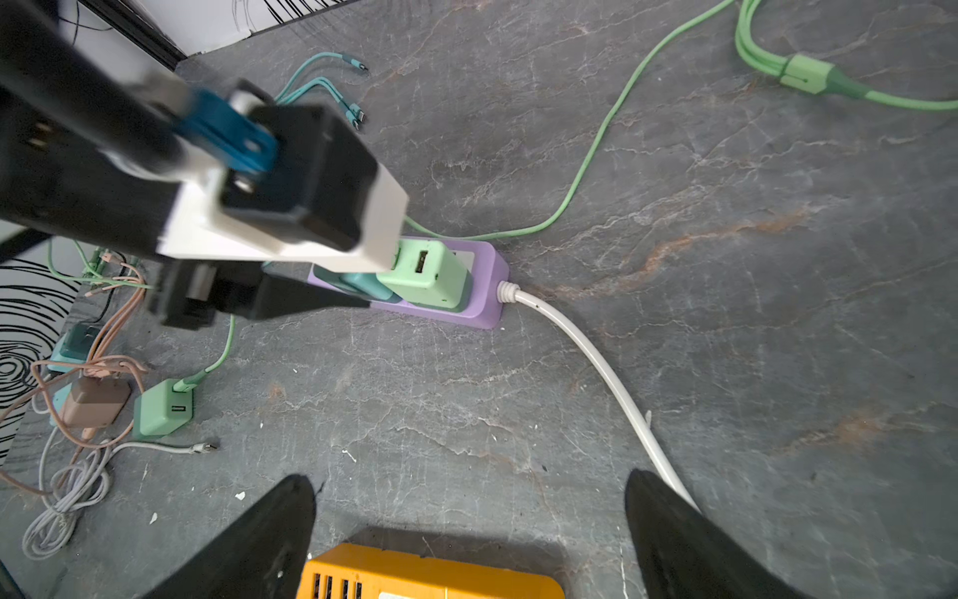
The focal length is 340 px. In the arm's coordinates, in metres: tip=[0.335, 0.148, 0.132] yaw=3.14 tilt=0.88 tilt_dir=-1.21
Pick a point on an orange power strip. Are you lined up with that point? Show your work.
Orange power strip: pixel (430, 577)
Where the gripper would land if it went straight down: (545, 452)
Gap right in the picture ≈ -0.064 m
Gap up in the picture ≈ -0.059 m
Picture right, in the arm's axes = (cos(yaw), sin(yaw)) = (cos(3.14), sin(3.14)) = (-1.000, 0.002)
Picture up, in the arm's axes = (-sin(yaw), cos(yaw)) = (-0.002, -1.000)
Move = gap right × picture right + gap up × picture up = -0.064 × (-1.000, 0.002) + (-0.059) × (-0.002, -1.000) = (0.064, 0.059) m
Target = tip + move = (0.335, 0.148) + (0.064, 0.059) = (0.399, 0.207) m
Distance to move = √(0.064² + 0.059²) = 0.087 m
Lined up (within 0.02 m)? 0.087 ≥ 0.02, so no
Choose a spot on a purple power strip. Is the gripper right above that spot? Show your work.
Purple power strip: pixel (487, 290)
Where the gripper would land if it went straight down: (545, 452)
Gap right in the picture ≈ -0.023 m
Gap up in the picture ≈ 0.090 m
Picture right, in the arm's axes = (cos(yaw), sin(yaw)) = (cos(3.14), sin(3.14)) = (-1.000, 0.002)
Picture up, in the arm's axes = (-sin(yaw), cos(yaw)) = (-0.002, -1.000)
Move = gap right × picture right + gap up × picture up = -0.023 × (-1.000, 0.002) + 0.090 × (-0.002, -1.000) = (0.023, -0.090) m
Target = tip + move = (0.335, 0.148) + (0.023, -0.090) = (0.358, 0.058) m
Distance to move = √(0.023² + (-0.090)²) = 0.093 m
Lined up (within 0.02 m)? 0.093 ≥ 0.02, so no
